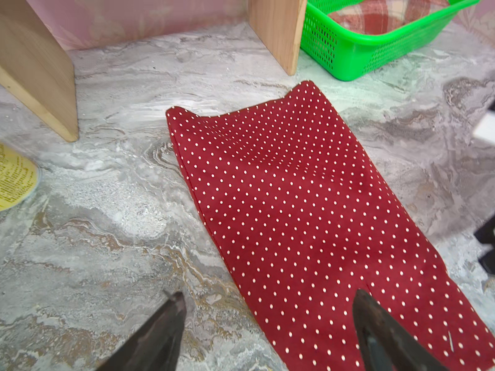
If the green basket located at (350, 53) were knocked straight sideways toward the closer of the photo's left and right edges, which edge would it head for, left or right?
Right.
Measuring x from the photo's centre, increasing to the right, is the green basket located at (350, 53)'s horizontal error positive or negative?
Positive.
